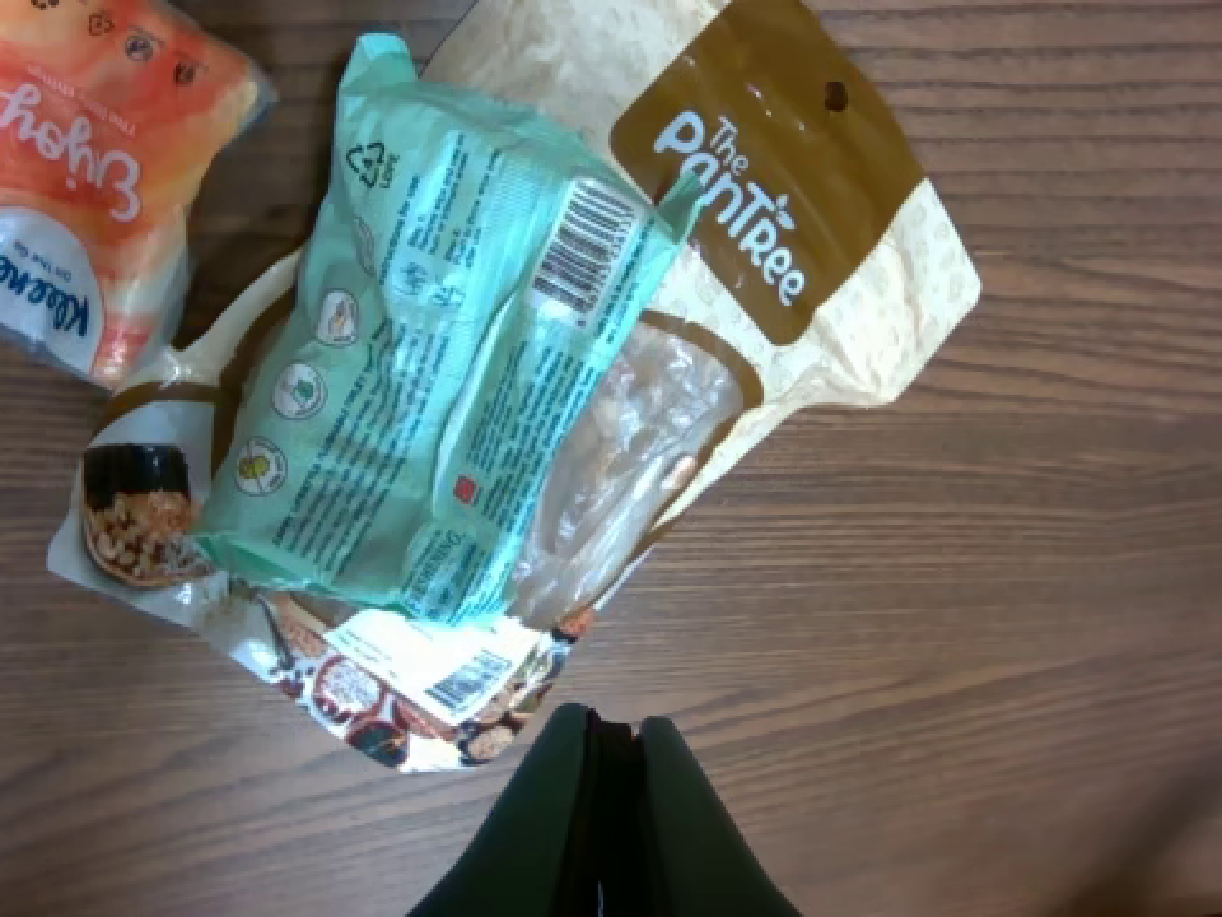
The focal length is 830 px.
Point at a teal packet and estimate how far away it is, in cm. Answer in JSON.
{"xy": [490, 253], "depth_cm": 16.9}
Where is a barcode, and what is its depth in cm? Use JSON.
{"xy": [596, 225], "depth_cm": 16.9}
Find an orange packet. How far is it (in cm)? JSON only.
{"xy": [87, 98], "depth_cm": 15.2}
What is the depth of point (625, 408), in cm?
20.8
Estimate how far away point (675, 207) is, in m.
0.173
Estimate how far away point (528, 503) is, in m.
0.179
